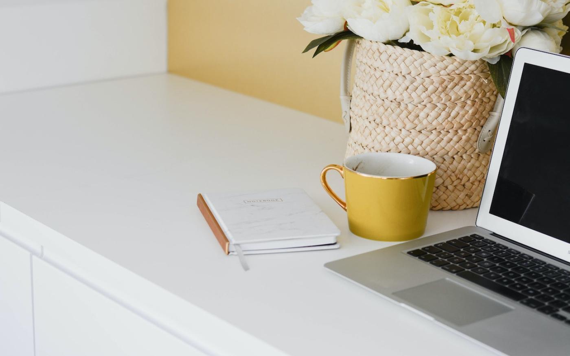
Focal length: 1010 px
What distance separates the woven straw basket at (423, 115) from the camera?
110.9 cm or so.
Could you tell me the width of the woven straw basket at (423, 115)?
20.6 cm wide.
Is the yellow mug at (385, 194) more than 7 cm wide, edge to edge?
Yes
